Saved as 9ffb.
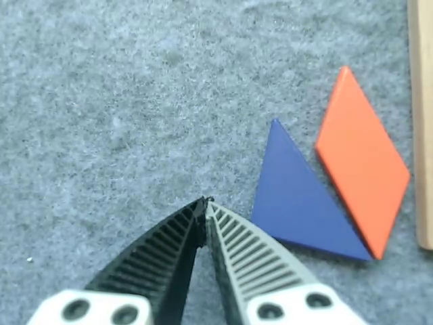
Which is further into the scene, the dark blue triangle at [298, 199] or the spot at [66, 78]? The spot at [66, 78].
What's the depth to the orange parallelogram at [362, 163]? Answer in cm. Roughly 11.5 cm.
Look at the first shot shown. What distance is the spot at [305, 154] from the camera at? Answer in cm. Roughly 12.6 cm.
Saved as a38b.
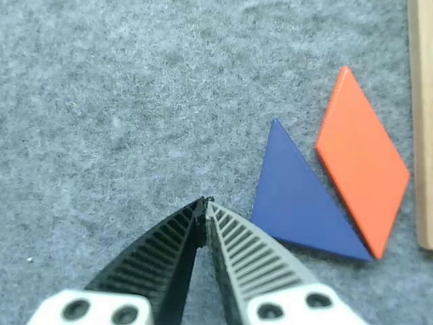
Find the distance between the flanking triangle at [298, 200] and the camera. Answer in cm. Roughly 11.7 cm.
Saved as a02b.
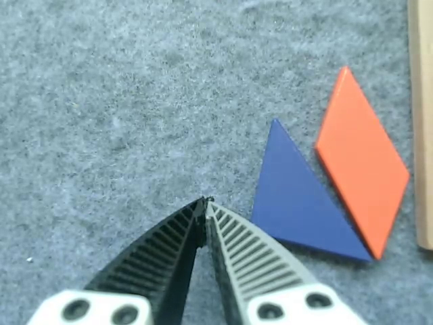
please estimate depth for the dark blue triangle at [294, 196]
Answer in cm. Roughly 11.7 cm.
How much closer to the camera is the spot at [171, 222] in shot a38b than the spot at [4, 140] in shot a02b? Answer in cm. 3.7 cm.
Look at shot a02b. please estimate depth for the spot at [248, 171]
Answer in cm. Roughly 13.0 cm.
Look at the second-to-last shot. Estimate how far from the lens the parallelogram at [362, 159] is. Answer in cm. Roughly 11.5 cm.
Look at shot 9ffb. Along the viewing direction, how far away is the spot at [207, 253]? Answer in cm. Roughly 12.9 cm.
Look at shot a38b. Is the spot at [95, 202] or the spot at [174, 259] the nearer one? The spot at [174, 259].
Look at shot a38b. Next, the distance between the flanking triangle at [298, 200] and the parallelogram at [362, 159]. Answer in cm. Roughly 2.8 cm.
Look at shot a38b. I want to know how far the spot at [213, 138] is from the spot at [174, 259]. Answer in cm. Roughly 5.8 cm.
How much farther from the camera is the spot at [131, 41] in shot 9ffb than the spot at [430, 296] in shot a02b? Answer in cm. 2.3 cm.
